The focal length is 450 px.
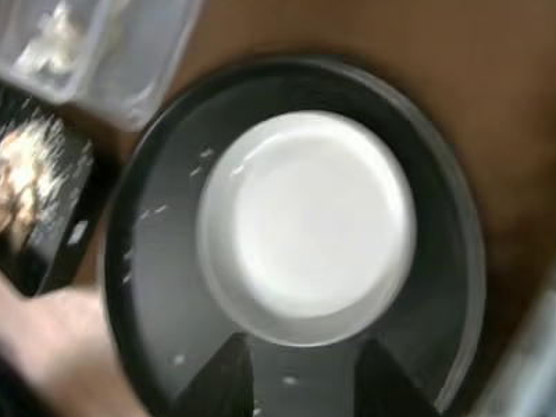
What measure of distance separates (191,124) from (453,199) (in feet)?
0.848

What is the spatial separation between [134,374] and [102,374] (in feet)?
0.196

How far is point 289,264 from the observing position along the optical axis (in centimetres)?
38.5

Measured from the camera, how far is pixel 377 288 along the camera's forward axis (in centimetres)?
34.1

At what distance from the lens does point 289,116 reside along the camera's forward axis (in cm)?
37.1

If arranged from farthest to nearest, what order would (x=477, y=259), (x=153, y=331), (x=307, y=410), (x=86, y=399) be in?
(x=86, y=399)
(x=153, y=331)
(x=307, y=410)
(x=477, y=259)

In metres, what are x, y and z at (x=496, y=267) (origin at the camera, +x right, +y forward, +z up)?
(0.154, 0.311, -0.041)

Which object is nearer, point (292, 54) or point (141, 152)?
point (292, 54)

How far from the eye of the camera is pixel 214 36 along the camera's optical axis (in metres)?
0.443

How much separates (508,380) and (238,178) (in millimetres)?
259

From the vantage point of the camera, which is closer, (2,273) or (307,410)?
(307,410)

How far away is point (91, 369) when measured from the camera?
1.629 feet

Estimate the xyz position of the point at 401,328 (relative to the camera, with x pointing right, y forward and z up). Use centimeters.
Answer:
(9.3, 33.8, -9.0)

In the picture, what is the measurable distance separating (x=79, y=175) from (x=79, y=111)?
0.252 ft

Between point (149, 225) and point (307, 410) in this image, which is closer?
point (307, 410)

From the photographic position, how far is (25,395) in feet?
1.773

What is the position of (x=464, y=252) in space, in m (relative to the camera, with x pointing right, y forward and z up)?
(0.133, 0.315, -0.031)

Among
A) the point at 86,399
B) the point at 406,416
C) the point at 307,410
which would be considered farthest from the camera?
the point at 86,399

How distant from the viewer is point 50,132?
1.790 ft

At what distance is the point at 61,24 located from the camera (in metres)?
0.495

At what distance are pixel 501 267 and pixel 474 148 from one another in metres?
0.087

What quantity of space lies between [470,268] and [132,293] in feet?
1.070

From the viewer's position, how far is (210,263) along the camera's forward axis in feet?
1.322
